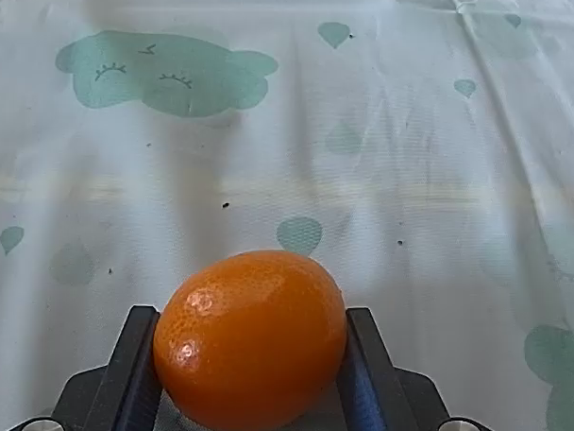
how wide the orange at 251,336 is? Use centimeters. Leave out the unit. 3.7
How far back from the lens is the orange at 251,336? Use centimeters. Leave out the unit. 9.8
